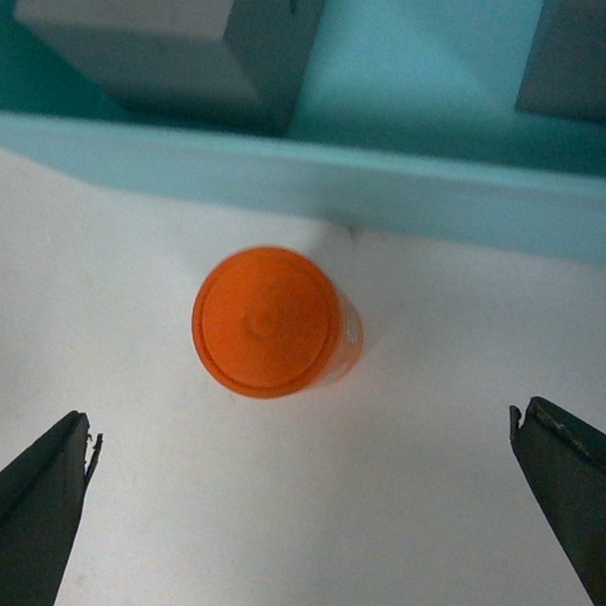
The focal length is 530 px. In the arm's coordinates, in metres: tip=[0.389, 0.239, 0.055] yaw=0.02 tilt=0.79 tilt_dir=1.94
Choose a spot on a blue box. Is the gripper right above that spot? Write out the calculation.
Blue box: pixel (407, 138)
Going straight down, the gripper lands at: (354, 412)
Gap right in the picture ≈ 0.027 m
Gap up in the picture ≈ 0.116 m
Picture right, in the arm's axes = (cos(yaw), sin(yaw)) = (cos(0.02), sin(0.02)) = (1.000, 0.020)
Picture up, in the arm's axes = (-sin(yaw), cos(yaw)) = (-0.020, 1.000)
Move = gap right · picture right + gap up · picture up = 0.027 · (1.000, 0.020) + 0.116 · (-0.020, 1.000) = (0.025, 0.117) m
New position = tip + move = (0.389, 0.239) + (0.025, 0.117) = (0.414, 0.356) m
Distance to move = √(0.025² + 0.117²) = 0.120 m
Lined up (within 0.02 m)? 0.120 ≥ 0.02, so no
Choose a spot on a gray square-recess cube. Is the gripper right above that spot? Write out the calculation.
Gray square-recess cube: pixel (209, 45)
Going straight down, the gripper lands at: (354, 412)
Gap right in the picture ≈ -0.035 m
Gap up in the picture ≈ 0.119 m
Picture right, in the arm's axes = (cos(yaw), sin(yaw)) = (cos(0.02), sin(0.02)) = (1.000, 0.020)
Picture up, in the arm's axes = (-sin(yaw), cos(yaw)) = (-0.020, 1.000)
Move = gap right · picture right + gap up · picture up = -0.035 · (1.000, 0.020) + 0.119 · (-0.020, 1.000) = (-0.037, 0.118) m
New position = tip + move = (0.389, 0.239) + (-0.037, 0.118) = (0.352, 0.357) m
Distance to move = √((-0.037)² + 0.118²) = 0.124 m
Lined up (within 0.02 m)? 0.124 ≥ 0.02, so no
